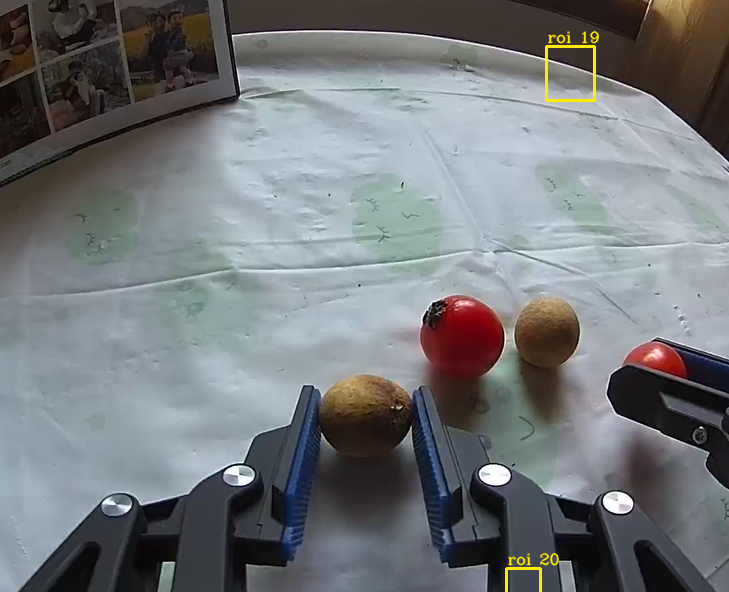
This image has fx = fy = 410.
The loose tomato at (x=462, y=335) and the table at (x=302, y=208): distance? Roughly 10.6 centimeters.
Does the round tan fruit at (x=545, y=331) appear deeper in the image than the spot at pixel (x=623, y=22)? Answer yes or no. no
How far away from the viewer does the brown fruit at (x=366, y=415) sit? Maybe 10.9 centimeters.
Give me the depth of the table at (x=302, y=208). That's 19.5 centimeters.
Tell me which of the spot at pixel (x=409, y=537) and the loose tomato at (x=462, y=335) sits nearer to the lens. The spot at pixel (x=409, y=537) is in front.
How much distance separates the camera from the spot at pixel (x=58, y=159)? Roughly 22.0 centimeters.
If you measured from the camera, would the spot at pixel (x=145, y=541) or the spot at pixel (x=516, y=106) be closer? The spot at pixel (x=145, y=541) sits closer.
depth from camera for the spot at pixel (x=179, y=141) It's roughly 23.2 centimeters from the lens.
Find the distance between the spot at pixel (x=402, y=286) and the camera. 16.8 centimeters.
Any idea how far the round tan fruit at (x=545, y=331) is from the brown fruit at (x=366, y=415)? It's about 7.3 centimeters.
